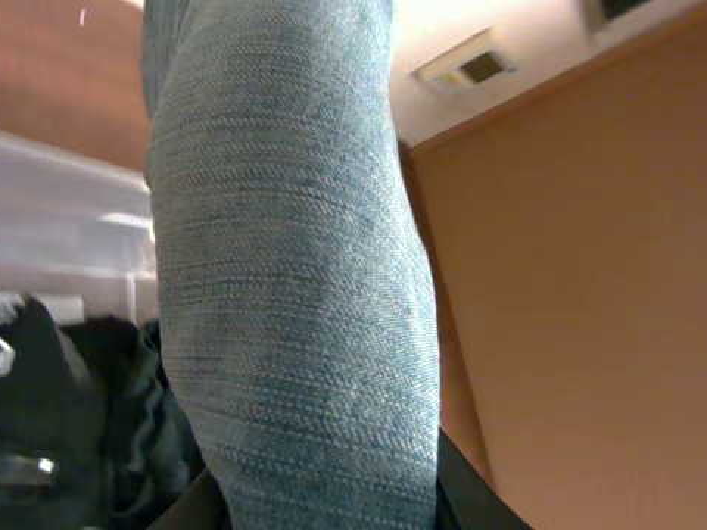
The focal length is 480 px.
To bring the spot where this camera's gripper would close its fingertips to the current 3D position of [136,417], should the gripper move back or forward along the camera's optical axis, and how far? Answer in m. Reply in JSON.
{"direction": "forward", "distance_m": 0.200}

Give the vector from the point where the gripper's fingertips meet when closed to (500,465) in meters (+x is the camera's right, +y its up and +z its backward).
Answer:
(0.272, -0.336, -0.784)

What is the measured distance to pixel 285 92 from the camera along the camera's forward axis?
0.07 meters

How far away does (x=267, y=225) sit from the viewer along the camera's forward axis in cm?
7.0

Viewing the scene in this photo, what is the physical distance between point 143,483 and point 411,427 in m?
0.28

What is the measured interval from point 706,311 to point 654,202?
0.592 feet

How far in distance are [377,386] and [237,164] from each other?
0.04m

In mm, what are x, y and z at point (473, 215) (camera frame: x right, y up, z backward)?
(232, 96, -932)

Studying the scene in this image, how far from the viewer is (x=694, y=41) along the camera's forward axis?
72.8 cm

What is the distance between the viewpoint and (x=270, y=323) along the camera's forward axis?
6.7 cm

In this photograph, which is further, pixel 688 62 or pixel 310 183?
pixel 688 62

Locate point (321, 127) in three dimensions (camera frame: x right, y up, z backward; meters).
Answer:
(-0.005, 0.022, -0.075)

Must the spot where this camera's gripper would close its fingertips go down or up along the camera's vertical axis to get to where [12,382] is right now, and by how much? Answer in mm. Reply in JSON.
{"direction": "down", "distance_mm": 31}

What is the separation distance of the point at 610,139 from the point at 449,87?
28.0 cm

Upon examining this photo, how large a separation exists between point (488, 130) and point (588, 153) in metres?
0.19

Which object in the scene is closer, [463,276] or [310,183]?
[310,183]

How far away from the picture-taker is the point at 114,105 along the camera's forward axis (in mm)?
446

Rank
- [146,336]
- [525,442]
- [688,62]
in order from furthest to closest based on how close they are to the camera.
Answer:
[525,442], [688,62], [146,336]

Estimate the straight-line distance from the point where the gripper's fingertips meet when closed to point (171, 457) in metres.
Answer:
0.25

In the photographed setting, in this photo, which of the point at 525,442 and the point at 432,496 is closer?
the point at 432,496

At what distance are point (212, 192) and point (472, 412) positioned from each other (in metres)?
0.88

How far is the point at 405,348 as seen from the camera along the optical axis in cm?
7.1

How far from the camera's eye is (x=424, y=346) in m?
0.07

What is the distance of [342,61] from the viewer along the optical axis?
82 mm

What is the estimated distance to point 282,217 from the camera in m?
0.07

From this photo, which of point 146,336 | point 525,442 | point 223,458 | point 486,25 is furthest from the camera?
point 525,442

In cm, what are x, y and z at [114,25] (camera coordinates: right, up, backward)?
(-24.4, 24.4, -47.9)
